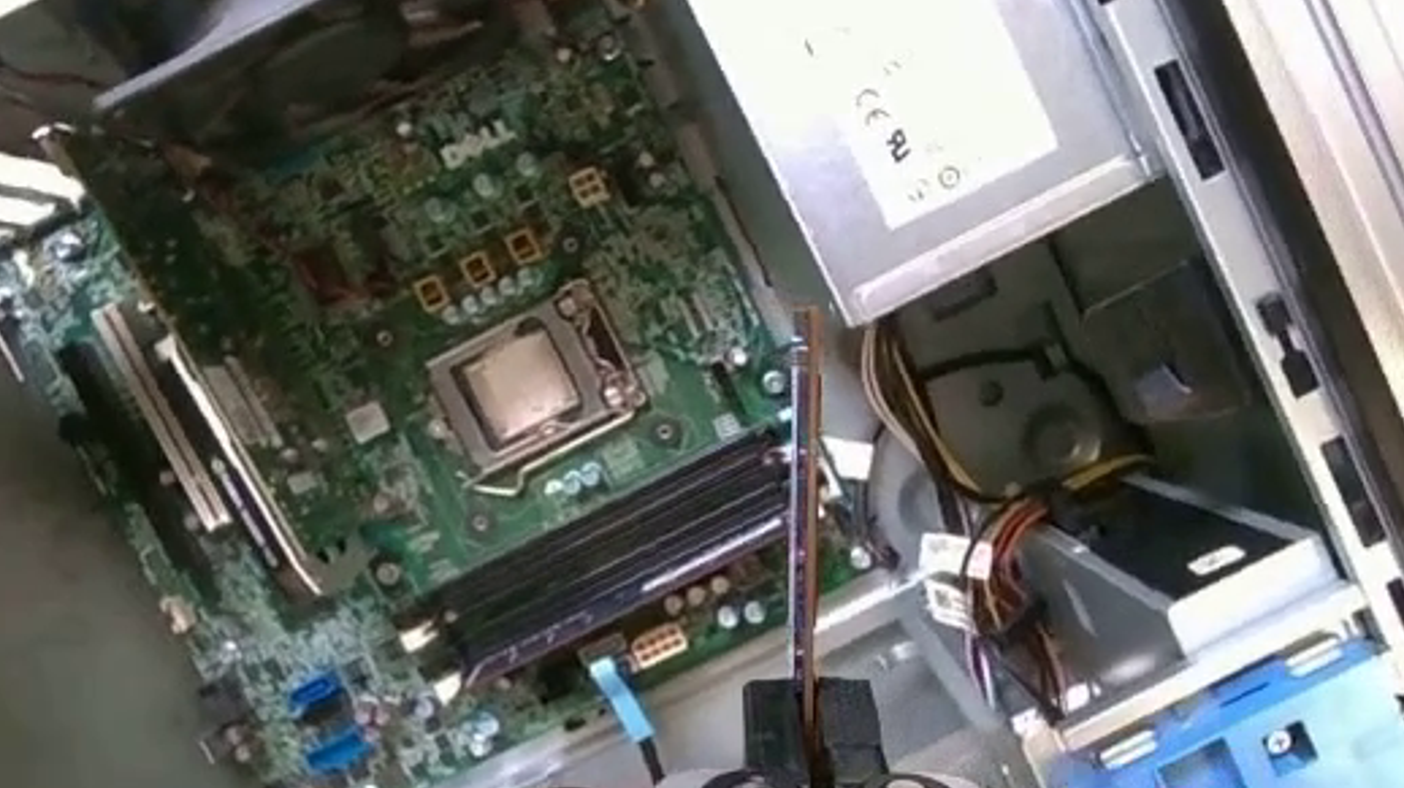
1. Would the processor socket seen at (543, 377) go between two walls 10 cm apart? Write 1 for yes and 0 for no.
1
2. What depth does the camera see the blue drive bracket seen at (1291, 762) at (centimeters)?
About 24.8 cm from the camera.
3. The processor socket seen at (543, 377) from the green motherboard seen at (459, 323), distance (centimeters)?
Around 3.6 cm.
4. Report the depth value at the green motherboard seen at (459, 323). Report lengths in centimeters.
The camera is 38.5 cm from the green motherboard seen at (459, 323).
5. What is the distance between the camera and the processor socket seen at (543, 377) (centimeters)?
It's about 38.4 cm away.
